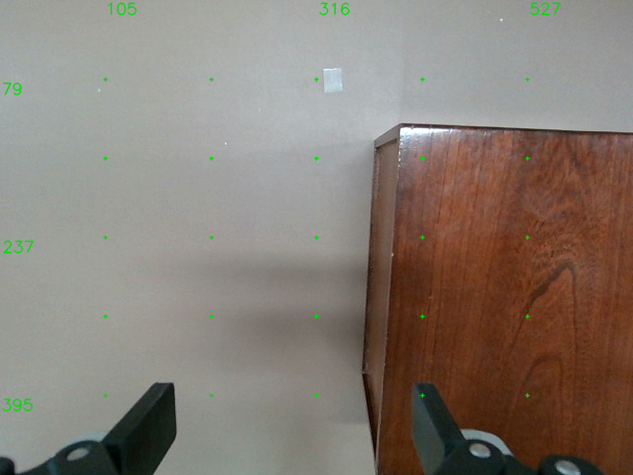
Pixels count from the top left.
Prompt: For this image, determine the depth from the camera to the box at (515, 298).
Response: about 35.9 cm

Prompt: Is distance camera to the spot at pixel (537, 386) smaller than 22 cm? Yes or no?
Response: no

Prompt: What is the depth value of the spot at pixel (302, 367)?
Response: about 59.9 cm

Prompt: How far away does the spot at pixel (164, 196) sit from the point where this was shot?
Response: about 56.1 cm

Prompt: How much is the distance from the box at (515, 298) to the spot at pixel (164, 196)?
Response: about 45.3 cm

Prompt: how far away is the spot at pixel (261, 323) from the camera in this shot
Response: about 58.9 cm

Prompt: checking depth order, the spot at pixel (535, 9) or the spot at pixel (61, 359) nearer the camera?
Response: the spot at pixel (535, 9)

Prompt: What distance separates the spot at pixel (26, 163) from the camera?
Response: about 55.8 cm

